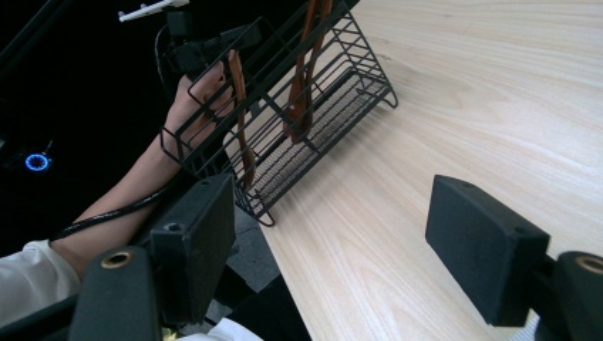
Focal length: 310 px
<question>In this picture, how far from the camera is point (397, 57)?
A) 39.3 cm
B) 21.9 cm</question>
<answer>A)</answer>
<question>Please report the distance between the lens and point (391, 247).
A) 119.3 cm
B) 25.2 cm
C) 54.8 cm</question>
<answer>B)</answer>
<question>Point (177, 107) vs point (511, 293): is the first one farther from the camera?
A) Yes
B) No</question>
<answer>A)</answer>
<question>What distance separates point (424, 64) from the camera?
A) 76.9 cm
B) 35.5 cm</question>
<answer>B)</answer>
